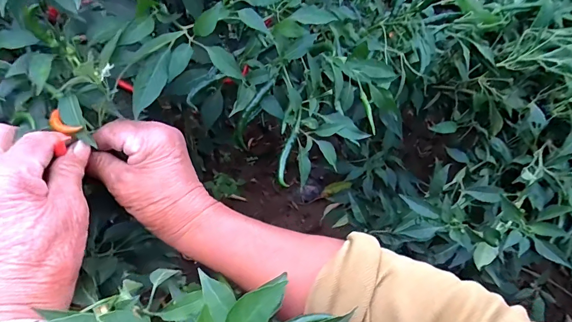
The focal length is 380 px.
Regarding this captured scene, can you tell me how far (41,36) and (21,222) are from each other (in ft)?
0.47

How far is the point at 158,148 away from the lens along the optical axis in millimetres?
294

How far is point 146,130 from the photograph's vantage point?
0.30 m

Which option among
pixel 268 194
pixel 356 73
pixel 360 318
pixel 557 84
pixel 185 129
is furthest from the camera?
pixel 268 194

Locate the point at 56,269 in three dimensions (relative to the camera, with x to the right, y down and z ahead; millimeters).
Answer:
(-135, 64, 225)

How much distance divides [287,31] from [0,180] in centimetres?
27.2

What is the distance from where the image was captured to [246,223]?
0.980 ft

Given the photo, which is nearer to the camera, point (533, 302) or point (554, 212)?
point (554, 212)

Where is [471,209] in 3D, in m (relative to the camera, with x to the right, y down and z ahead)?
(0.255, 0.066, 0.525)

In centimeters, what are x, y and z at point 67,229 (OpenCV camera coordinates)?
(-13.4, 4.2, 23.5)

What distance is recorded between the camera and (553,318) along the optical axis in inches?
30.14

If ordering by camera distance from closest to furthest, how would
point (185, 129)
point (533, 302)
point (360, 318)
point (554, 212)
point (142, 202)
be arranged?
1. point (360, 318)
2. point (142, 202)
3. point (554, 212)
4. point (533, 302)
5. point (185, 129)

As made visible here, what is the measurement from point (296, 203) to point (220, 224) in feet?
2.24

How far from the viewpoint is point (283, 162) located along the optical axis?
1.253ft

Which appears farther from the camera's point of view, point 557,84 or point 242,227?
point 557,84

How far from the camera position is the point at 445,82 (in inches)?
25.13

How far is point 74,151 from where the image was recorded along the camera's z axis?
276 millimetres

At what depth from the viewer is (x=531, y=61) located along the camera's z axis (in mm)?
468

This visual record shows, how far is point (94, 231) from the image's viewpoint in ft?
1.12

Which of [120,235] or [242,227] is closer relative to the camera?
[242,227]

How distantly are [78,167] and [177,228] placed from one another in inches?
3.31

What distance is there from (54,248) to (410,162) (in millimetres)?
994

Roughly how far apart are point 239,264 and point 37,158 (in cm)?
15.2
